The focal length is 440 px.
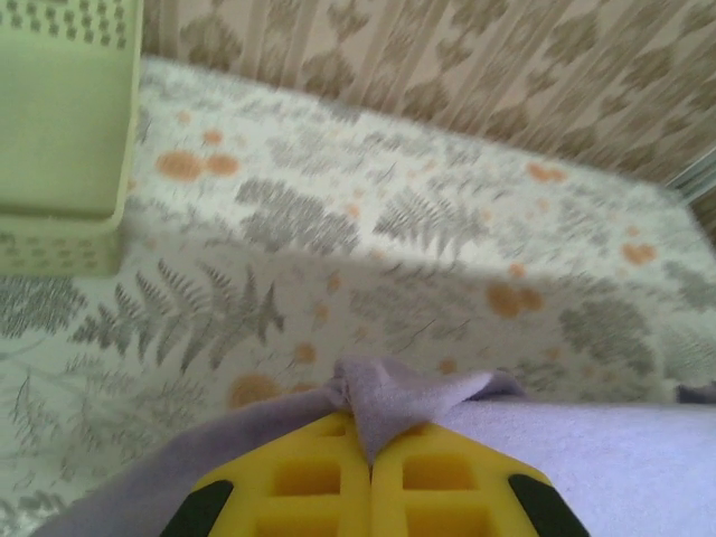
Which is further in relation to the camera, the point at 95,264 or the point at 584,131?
the point at 584,131

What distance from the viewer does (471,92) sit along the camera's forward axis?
1.958 ft

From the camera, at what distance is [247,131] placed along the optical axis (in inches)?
18.84

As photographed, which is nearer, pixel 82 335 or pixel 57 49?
pixel 82 335

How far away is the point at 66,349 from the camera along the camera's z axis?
305 millimetres

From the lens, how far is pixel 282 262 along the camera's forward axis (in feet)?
1.339

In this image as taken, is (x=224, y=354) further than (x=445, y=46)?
No

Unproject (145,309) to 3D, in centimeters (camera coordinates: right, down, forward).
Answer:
(-16.9, 3.1, 34.0)

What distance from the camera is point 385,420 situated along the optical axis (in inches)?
3.22

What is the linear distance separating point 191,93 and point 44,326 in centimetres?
29.2

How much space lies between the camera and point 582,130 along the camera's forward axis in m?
0.682

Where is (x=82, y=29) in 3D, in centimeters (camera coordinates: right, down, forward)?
(-27.6, -23.6, 42.5)

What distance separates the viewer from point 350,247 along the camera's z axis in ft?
1.466

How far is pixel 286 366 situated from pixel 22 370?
7.09 inches

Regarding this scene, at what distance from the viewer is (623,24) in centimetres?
53.7

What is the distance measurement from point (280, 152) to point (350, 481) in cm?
45.5

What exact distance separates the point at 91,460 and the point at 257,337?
0.139 meters

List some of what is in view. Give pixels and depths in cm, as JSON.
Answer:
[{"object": "pale green basket", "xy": [56, 134], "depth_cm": 38.3}]
